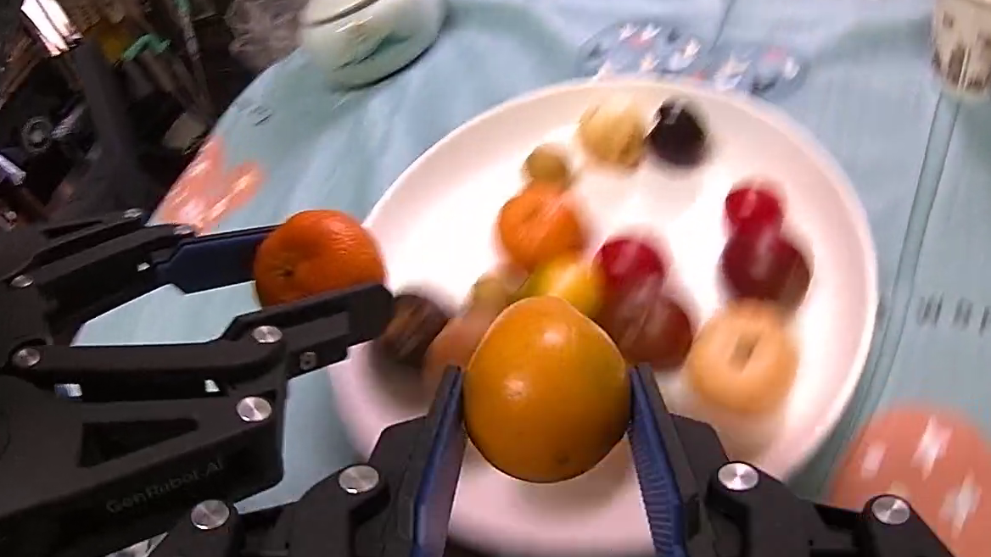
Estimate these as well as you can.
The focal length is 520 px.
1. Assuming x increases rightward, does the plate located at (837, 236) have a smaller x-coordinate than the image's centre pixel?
no
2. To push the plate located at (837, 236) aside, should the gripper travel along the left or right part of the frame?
right
